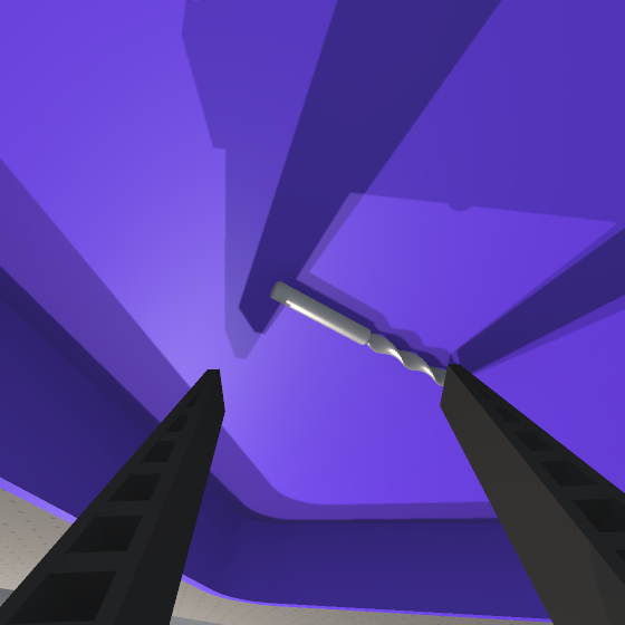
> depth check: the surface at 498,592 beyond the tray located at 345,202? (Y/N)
Y
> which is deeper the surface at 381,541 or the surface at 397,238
The surface at 381,541
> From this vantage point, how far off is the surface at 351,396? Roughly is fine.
Roughly 12 cm
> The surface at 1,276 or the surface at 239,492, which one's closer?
The surface at 1,276
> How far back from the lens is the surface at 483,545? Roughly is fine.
Roughly 18 cm
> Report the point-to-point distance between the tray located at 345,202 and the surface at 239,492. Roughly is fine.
Roughly 18 cm
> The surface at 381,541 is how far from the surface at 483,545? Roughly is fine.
Roughly 5 cm
